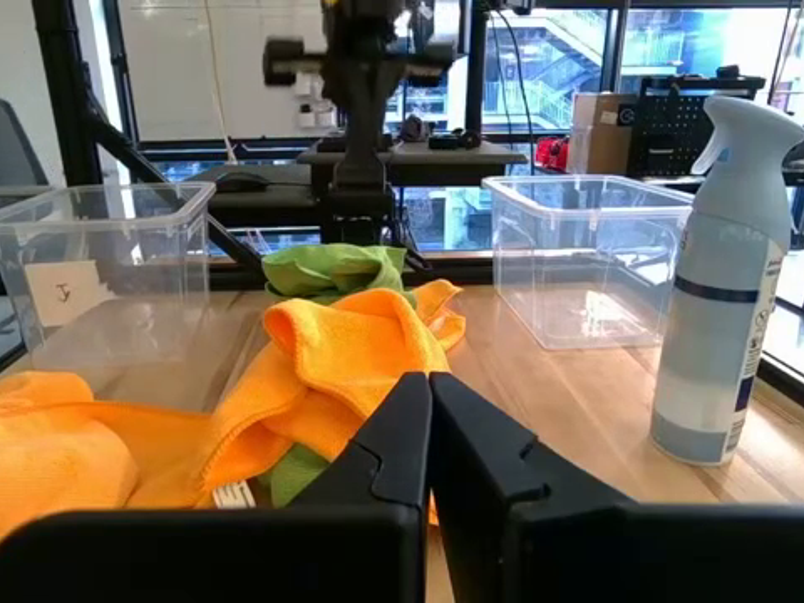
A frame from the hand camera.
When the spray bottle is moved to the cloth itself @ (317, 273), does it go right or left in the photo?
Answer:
left
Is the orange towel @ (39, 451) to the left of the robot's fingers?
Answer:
yes
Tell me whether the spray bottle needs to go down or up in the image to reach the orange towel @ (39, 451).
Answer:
down
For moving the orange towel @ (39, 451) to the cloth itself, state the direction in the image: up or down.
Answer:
up
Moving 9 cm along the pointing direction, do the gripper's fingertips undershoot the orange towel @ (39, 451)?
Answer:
yes
